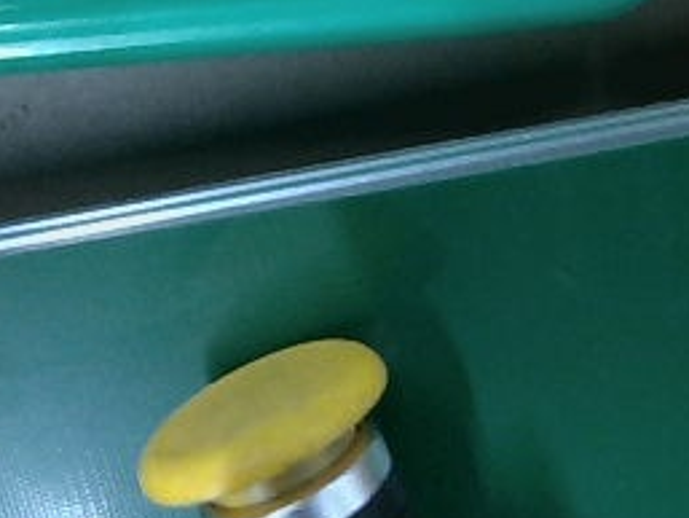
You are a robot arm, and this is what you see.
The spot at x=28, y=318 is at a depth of 8 inches.
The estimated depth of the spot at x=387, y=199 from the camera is 8 inches.
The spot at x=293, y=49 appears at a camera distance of 9 inches.
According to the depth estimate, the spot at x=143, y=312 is 8 inches from the camera.
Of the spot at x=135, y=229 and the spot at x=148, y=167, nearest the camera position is the spot at x=135, y=229.
